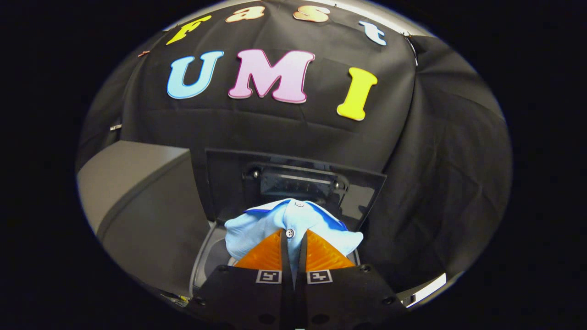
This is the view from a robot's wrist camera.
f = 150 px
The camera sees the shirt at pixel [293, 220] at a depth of 13.9 cm.
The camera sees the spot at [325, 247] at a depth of 10.1 cm.
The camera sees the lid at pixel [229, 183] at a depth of 26.4 cm.
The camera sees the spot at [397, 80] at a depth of 53.4 cm.
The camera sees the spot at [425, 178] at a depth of 53.9 cm.
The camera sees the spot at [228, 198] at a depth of 28.0 cm.
